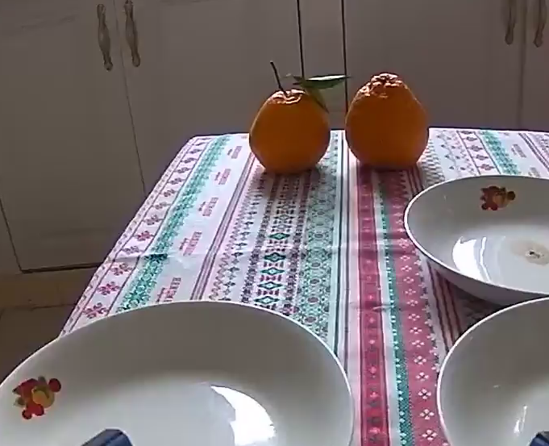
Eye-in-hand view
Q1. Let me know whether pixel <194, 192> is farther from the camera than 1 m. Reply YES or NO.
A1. NO

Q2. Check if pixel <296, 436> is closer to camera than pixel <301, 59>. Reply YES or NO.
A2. YES

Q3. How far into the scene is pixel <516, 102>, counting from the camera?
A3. 1.21 m

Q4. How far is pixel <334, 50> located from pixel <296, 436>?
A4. 1.03 m

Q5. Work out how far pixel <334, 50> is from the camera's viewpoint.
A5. 1.19 m

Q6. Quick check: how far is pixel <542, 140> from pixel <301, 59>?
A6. 0.65 m

